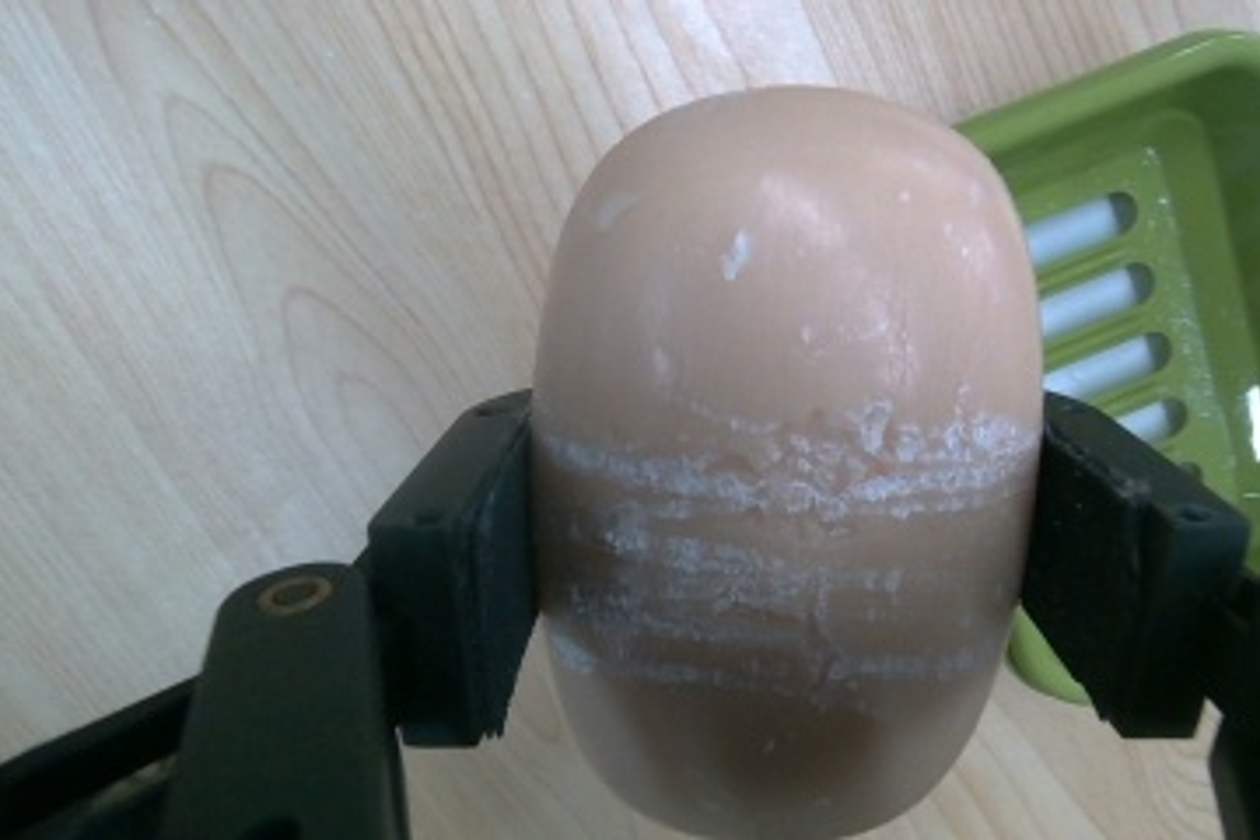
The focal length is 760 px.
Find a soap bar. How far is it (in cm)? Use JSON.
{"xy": [785, 411], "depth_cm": 7.3}
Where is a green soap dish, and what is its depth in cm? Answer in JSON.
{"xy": [1209, 348], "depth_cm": 18.4}
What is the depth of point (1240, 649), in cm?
6.9
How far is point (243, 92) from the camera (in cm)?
16.0
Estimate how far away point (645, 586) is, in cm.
8.0
